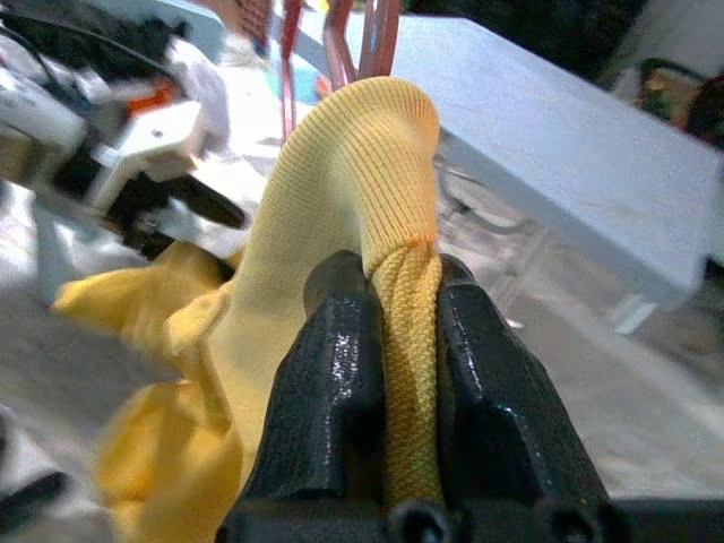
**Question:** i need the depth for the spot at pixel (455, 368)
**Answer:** roughly 61 millimeters

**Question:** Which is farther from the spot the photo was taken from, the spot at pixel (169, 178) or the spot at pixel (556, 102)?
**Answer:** the spot at pixel (556, 102)

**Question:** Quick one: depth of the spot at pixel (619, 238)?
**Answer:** roughly 580 millimeters

